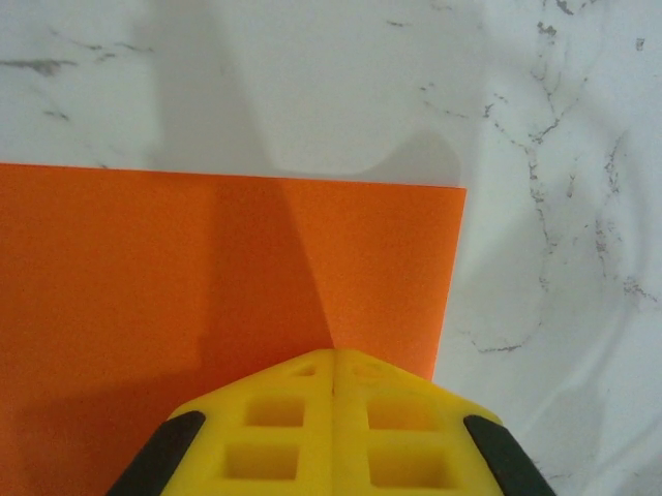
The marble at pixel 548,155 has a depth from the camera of 107 mm.
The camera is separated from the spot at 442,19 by 81 mm.
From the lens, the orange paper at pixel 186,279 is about 72 mm away.
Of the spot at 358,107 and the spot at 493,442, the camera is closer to the spot at 493,442.
